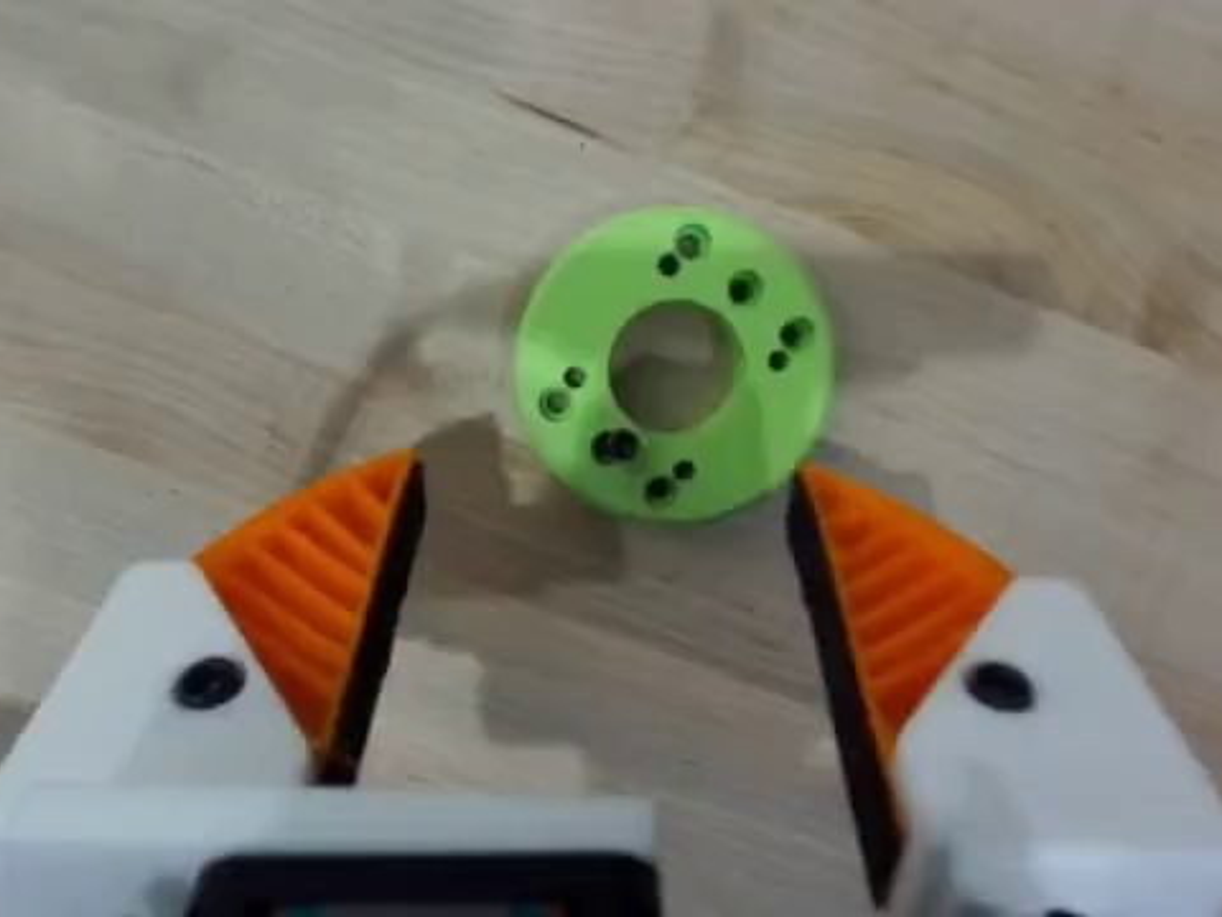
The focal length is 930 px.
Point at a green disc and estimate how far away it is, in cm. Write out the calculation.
Location: (675, 255)
Edges: (515, 364), (831, 364)
Size in the image = 831 − 515 = 316 px
Real size ≈ 8.6 cm
Distance from the camera = focal length × real size / size in the image = 930 × 8.6 / 316 = 25.3 cm
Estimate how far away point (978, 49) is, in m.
0.27
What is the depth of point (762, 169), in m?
0.27
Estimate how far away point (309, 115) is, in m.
0.26
